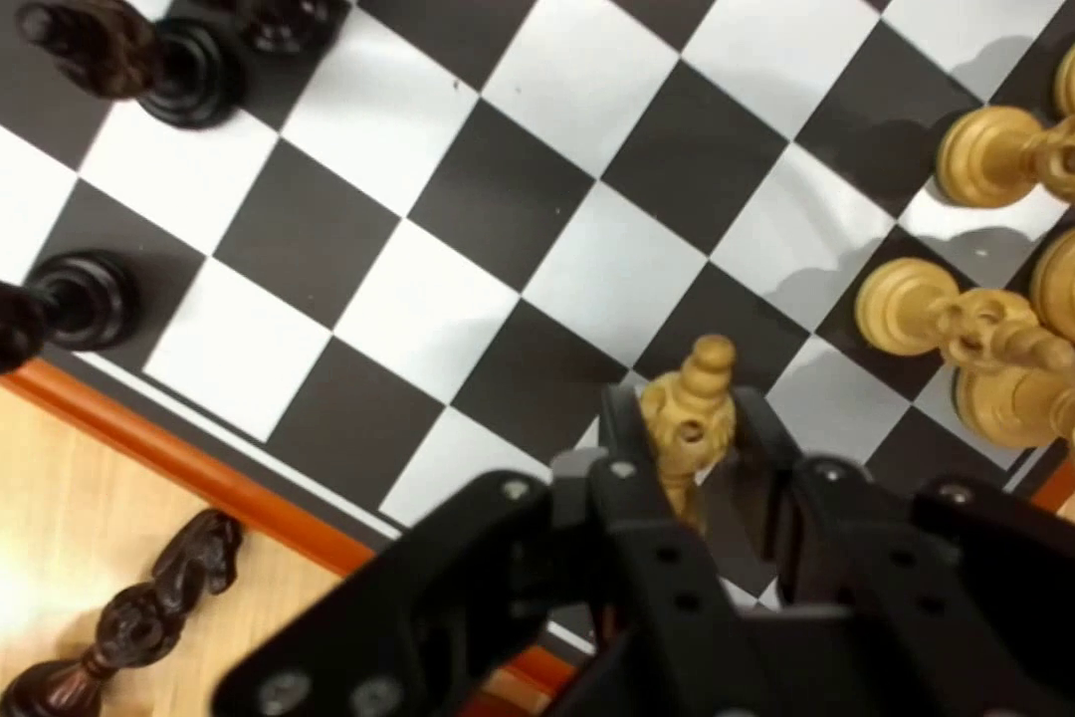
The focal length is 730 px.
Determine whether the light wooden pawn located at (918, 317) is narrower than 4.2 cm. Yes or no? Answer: Yes
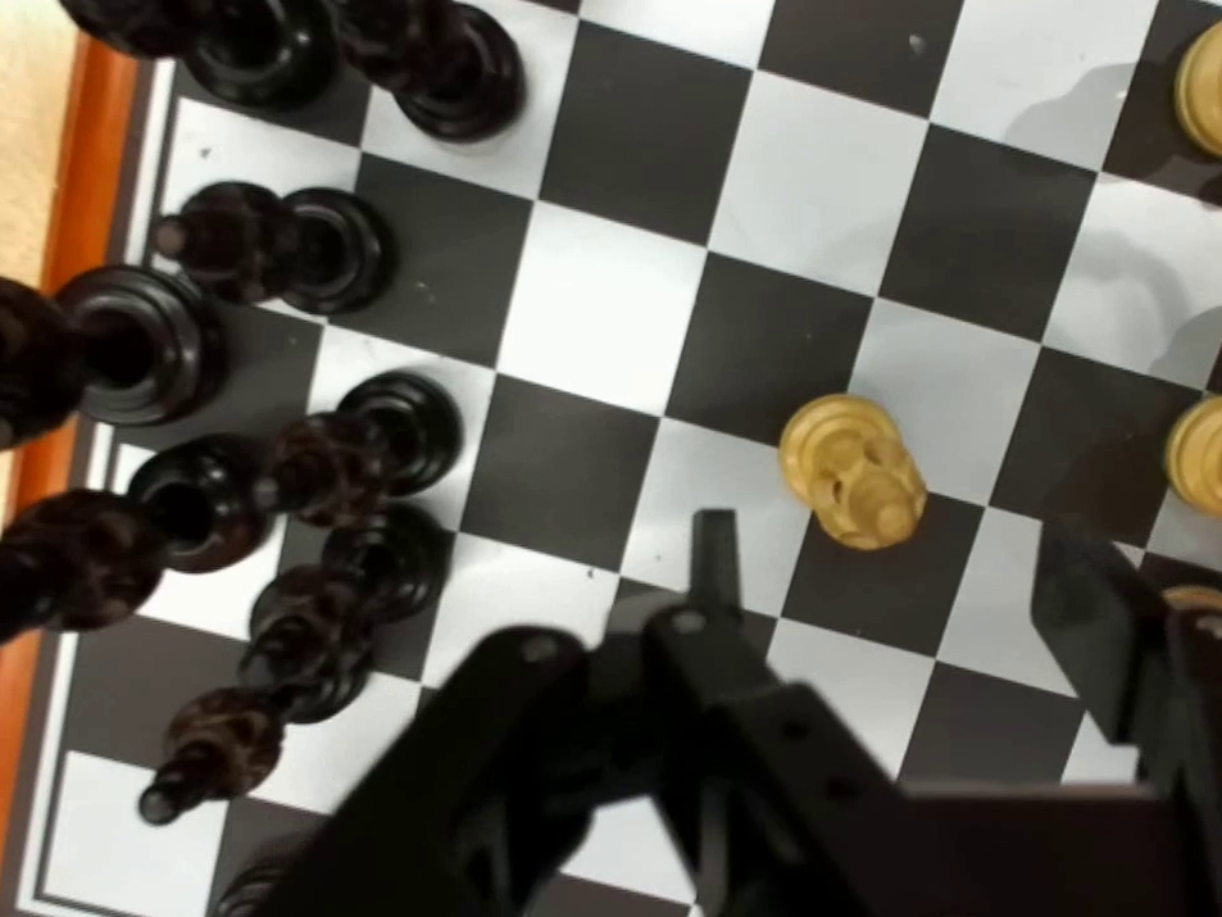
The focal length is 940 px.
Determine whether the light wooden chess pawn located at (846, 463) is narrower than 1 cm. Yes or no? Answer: No
